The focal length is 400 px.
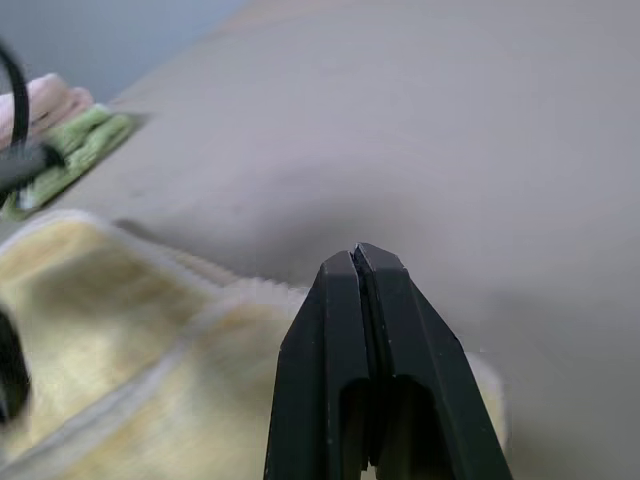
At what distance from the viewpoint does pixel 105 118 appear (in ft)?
1.474

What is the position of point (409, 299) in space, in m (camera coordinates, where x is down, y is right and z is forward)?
(0.011, 0.017, 0.070)

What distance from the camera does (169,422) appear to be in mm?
127

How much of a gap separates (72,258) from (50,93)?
0.265 metres

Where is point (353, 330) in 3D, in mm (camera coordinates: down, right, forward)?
(15, 7, 65)

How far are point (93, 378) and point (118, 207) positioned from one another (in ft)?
0.651

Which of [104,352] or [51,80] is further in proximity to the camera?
[51,80]

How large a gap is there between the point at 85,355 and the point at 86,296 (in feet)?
0.154

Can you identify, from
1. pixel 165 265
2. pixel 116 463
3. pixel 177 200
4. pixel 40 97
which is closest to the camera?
pixel 116 463

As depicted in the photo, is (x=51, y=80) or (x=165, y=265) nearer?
(x=165, y=265)

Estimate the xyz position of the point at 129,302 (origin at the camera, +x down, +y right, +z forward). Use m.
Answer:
(0.031, -0.089, 0.189)

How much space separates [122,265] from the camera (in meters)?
0.216

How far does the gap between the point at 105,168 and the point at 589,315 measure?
17.47 inches

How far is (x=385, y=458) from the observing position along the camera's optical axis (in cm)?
6.3

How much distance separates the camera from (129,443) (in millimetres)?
128

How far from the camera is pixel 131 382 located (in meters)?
0.145

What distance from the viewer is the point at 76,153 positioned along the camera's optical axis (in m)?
0.426

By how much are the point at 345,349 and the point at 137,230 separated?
0.832ft

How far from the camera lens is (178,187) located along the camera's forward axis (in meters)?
0.300

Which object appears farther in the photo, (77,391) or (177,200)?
(177,200)

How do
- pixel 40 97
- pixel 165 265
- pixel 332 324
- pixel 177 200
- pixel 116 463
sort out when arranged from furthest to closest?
pixel 40 97, pixel 177 200, pixel 165 265, pixel 116 463, pixel 332 324

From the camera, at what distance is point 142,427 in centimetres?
13.0

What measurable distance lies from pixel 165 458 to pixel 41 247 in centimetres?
22.2
